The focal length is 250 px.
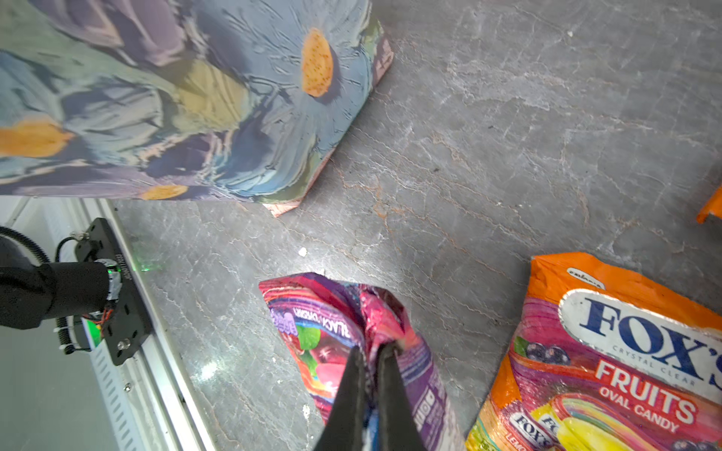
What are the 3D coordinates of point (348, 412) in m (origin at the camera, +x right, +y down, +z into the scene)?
(-0.006, 0.047, 0.065)

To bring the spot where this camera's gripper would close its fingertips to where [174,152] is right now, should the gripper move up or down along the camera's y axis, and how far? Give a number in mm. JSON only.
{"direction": "up", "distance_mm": 78}

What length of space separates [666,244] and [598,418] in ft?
0.396

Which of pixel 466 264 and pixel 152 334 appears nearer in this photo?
pixel 466 264

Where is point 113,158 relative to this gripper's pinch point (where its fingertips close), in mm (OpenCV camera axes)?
(-102, -72, 8)

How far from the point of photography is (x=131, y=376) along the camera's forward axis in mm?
321

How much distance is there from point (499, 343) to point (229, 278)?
28.5cm

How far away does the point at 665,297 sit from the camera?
0.164m

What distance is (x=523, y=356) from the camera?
0.176m

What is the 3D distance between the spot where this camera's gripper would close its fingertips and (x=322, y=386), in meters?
0.032

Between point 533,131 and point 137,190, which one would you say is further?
point 533,131

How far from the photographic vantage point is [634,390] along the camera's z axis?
0.149 metres

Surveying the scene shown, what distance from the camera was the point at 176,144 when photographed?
0.381ft

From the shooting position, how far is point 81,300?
31.2 cm

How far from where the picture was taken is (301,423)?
0.247 meters

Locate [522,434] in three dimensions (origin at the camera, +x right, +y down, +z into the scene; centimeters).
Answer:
(10.3, 13.9, 17.3)

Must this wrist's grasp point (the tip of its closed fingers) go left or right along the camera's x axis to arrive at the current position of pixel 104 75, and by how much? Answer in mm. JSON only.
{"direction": "left", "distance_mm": 84}

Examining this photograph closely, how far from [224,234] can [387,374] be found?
298mm

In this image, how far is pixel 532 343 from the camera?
17.4 centimetres

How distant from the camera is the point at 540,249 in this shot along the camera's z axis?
201mm

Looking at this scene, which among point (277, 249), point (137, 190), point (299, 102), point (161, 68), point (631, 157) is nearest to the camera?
point (161, 68)

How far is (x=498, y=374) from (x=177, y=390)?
35.1 cm

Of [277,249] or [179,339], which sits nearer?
[277,249]

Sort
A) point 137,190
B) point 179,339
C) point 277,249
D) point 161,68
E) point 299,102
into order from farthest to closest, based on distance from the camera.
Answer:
point 179,339
point 277,249
point 299,102
point 137,190
point 161,68

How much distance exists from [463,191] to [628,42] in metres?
0.164

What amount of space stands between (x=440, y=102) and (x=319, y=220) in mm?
162

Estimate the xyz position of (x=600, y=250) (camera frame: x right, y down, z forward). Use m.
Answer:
(0.169, 0.023, 0.188)
